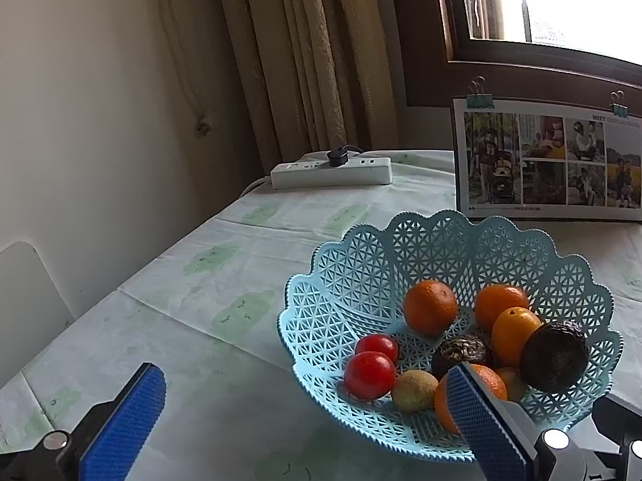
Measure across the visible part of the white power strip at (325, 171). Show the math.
Physical size ≈ 18.7 cm
Edge pixels: (270, 174), (391, 169)
Size in pixels = √((391 - 270)² + (174 - 169)²) = 121 px
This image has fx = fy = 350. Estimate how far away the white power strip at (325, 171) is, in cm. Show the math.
Depth = focal length × physical size / size in pixels = 350 × 18.7 / 121 = 54.1 cm
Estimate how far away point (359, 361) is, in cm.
19.0
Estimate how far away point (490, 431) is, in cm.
7.6
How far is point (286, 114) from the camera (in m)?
0.800
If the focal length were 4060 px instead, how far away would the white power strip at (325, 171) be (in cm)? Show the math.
Depth = focal length × physical size / size in pixels = 4060 × 18.7 / 121 = 627.5 cm
